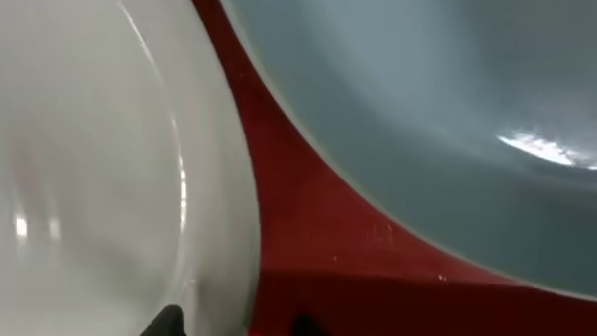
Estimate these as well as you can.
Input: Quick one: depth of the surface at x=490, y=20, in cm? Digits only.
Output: 8.8
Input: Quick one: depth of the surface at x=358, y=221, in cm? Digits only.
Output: 11.7
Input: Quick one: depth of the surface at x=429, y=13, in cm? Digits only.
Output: 8.6
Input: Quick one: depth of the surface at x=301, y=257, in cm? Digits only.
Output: 12.3
